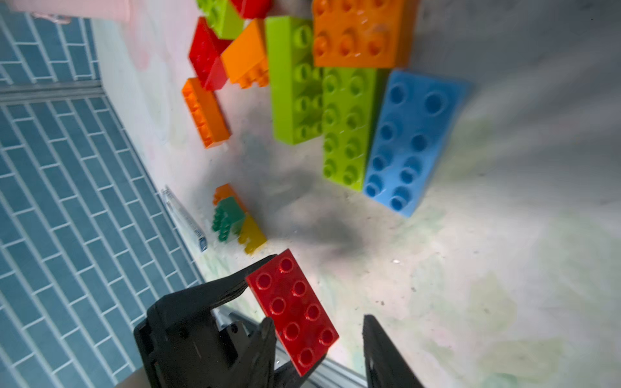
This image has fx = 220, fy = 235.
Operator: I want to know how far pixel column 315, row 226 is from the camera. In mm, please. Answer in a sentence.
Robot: The depth of pixel column 315, row 226 is 219 millimeters.
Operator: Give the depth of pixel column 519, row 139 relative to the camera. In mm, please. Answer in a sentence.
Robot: Pixel column 519, row 139 sits 94 millimeters from the camera.
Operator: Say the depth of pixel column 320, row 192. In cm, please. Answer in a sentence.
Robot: From where the picture was taken, pixel column 320, row 192 is about 19.6 centimeters away.
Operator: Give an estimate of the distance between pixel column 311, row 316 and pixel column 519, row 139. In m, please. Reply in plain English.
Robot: Straight-line distance, pixel column 311, row 316 to pixel column 519, row 139: 0.133 meters.
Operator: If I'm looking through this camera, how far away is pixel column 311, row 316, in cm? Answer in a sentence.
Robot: Pixel column 311, row 316 appears at a camera distance of 13.3 centimeters.
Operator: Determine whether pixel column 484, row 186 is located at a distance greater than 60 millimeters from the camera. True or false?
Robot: True.
